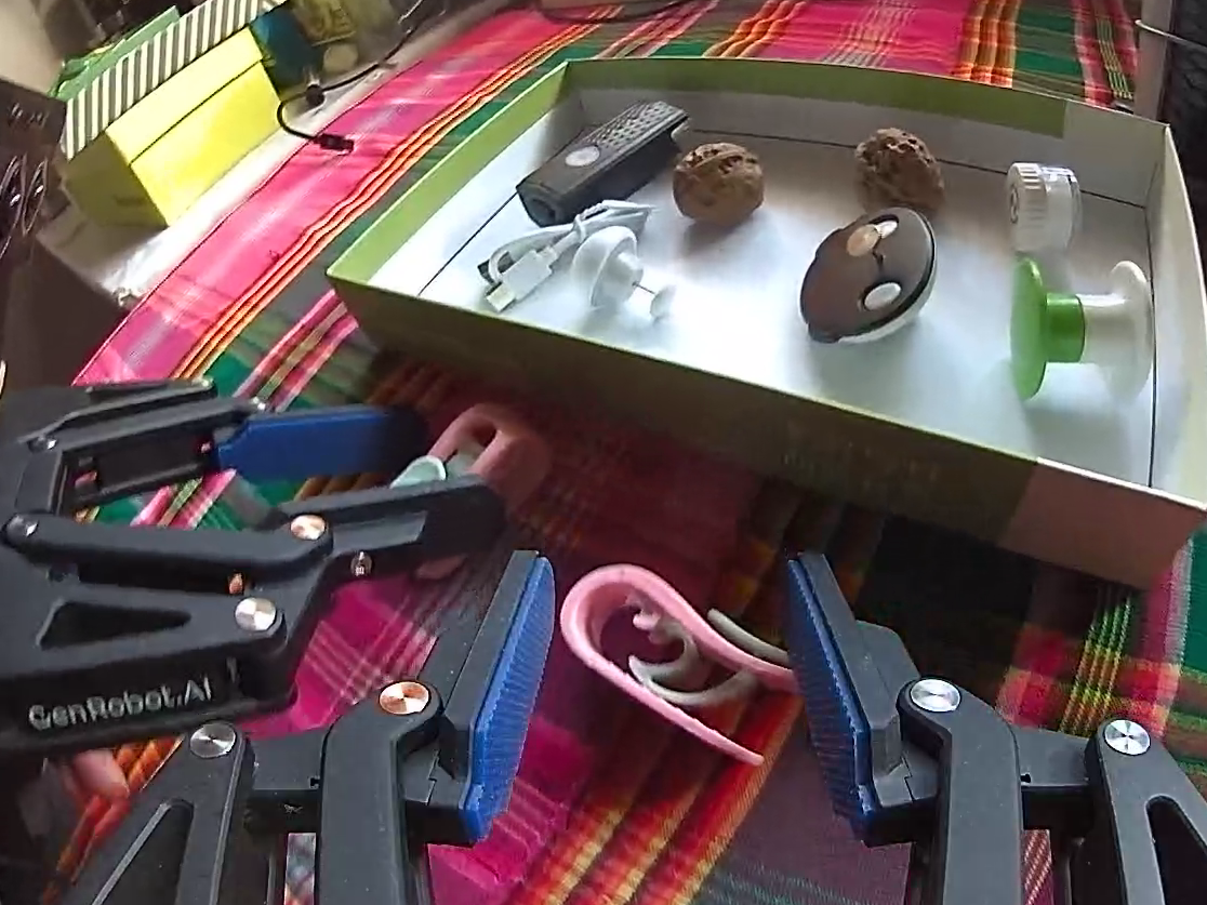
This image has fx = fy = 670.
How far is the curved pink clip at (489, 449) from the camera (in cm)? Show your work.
Physical size ≈ 2.7 cm
Edges: (451, 421), (538, 486)
Apparent size = √((538 − 451)² + (486 − 421)²) = 109 px
Distance = focal length × physical size / apparent size = 670 × 2.7 / 109 = 16.6 cm
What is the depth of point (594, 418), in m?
0.172
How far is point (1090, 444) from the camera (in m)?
0.137
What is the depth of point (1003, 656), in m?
0.115
